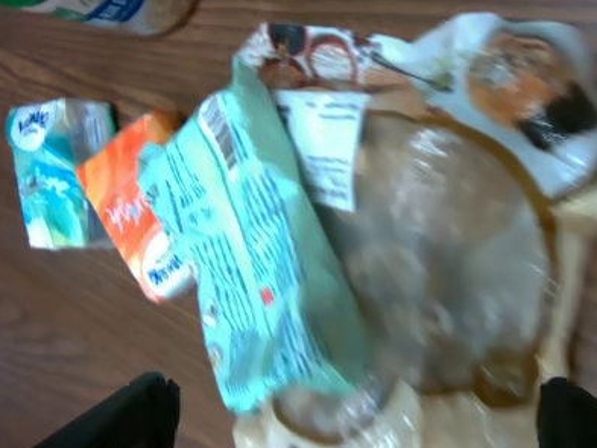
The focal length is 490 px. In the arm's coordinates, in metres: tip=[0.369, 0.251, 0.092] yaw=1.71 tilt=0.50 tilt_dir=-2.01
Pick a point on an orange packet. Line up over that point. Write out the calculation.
Orange packet: at (135, 214)
Going straight down, the gripper lands at: (458, 298)
Gap right in the picture ≈ -0.148 m
Gap up in the picture ≈ 0.017 m
Picture right, in the arm's axes = (cos(yaw), sin(yaw)) = (cos(1.71), sin(1.71)) = (-0.139, 0.990)
Picture up, in the arm's axes = (-sin(yaw), cos(yaw)) = (-0.990, -0.139)
Move = gap right × picture right + gap up × picture up = -0.148 × (-0.139, 0.990) + 0.017 × (-0.990, -0.139) = (0.004, -0.149) m
Target = tip + move = (0.369, 0.251) + (0.004, -0.149) = (0.373, 0.102) m
Distance to move = √(0.004² + (-0.149)²) = 0.149 m
Lined up before the move (within 0.02 m)? 0.149 ≥ 0.02, so no
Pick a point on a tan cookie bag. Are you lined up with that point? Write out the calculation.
Tan cookie bag: at (495, 252)
Going straight down, the gripper lands at: (458, 298)
Gap right in the picture ≈ 0.010 m
Gap up in the picture ≈ 0.016 m
Picture right, in the arm's axes = (cos(yaw), sin(yaw)) = (cos(1.71), sin(1.71)) = (-0.139, 0.990)
Picture up, in the arm's axes = (-sin(yaw), cos(yaw)) = (-0.990, -0.139)
Move = gap right × picture right + gap up × picture up = 0.010 × (-0.139, 0.990) + 0.016 × (-0.990, -0.139) = (-0.017, 0.008) m
Target = tip + move = (0.369, 0.251) + (-0.017, 0.008) = (0.352, 0.259) m
Distance to move = √((-0.017)² + 0.008²) = 0.019 m
Lined up (within 0.02 m)? 0.019 < 0.02, so yes
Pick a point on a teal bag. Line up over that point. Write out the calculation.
Teal bag: at (251, 252)
Going straight down, the gripper lands at: (458, 298)
Gap right in the picture ≈ -0.068 m
Gap up in the picture ≈ 0.012 m
Picture right, in the arm's axes = (cos(yaw), sin(yaw)) = (cos(1.71), sin(1.71)) = (-0.139, 0.990)
Picture up, in the arm's axes = (-sin(yaw), cos(yaw)) = (-0.990, -0.139)
Move = gap right × picture right + gap up × picture up = -0.068 × (-0.139, 0.990) + 0.012 × (-0.990, -0.139) = (-0.002, -0.069) m
Target = tip + move = (0.369, 0.251) + (-0.002, -0.069) = (0.367, 0.182) m
Distance to move = √((-0.002)² + (-0.069)²) = 0.069 m
Lined up before the move (within 0.02 m)? 0.069 ≥ 0.02, so no
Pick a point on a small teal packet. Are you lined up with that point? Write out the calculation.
Small teal packet: at (46, 169)
Going straight down, the gripper lands at: (458, 298)
Gap right in the picture ≈ -0.205 m
Gap up in the picture ≈ 0.035 m
Picture right, in the arm's axes = (cos(yaw), sin(yaw)) = (cos(1.71), sin(1.71)) = (-0.139, 0.990)
Picture up, in the arm's axes = (-sin(yaw), cos(yaw)) = (-0.990, -0.139)
Move = gap right × picture right + gap up × picture up = -0.205 × (-0.139, 0.990) + 0.035 × (-0.990, -0.139) = (-0.006, -0.208) m
Target = tip + move = (0.369, 0.251) + (-0.006, -0.208) = (0.363, 0.043) m
Distance to move = √((-0.006)² + (-0.208)²) = 0.208 m
Lined up (within 0.02 m)? 0.208 ≥ 0.02, so no
